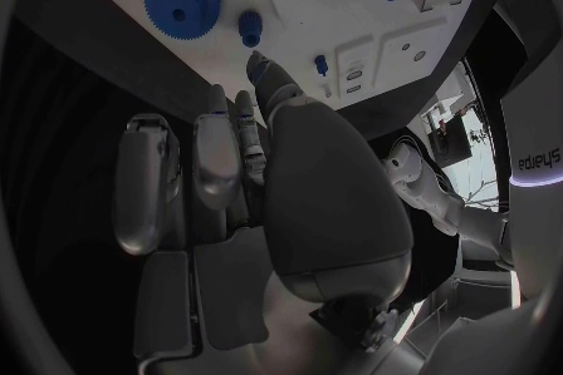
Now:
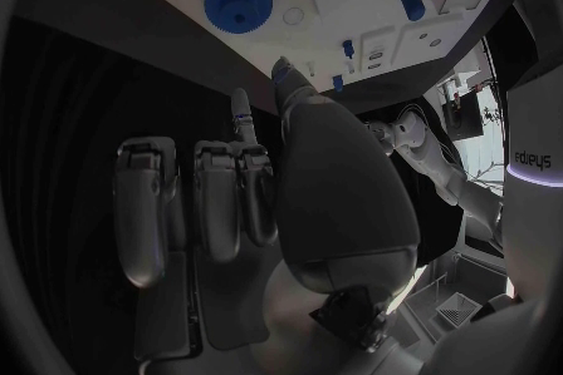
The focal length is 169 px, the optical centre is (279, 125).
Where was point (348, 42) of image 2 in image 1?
[321, 57]
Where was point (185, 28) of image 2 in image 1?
[135, 36]
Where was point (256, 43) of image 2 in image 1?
[212, 57]
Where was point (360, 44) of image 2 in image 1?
[334, 60]
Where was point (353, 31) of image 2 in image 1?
[325, 44]
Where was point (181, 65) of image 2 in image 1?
[137, 83]
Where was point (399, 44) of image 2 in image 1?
[379, 59]
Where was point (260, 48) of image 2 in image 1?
[218, 64]
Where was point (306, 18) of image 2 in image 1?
[265, 23]
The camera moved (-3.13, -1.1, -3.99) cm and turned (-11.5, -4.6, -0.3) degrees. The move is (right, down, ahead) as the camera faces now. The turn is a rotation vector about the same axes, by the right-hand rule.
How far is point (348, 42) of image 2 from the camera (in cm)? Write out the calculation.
In image 1: (321, 57)
Lens distortion: too large to triangulate
Estimated depth ~ 21.8 cm
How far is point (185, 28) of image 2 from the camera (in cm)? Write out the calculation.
In image 1: (135, 36)
Lens distortion: too large to triangulate
Estimated depth ~ 15.9 cm
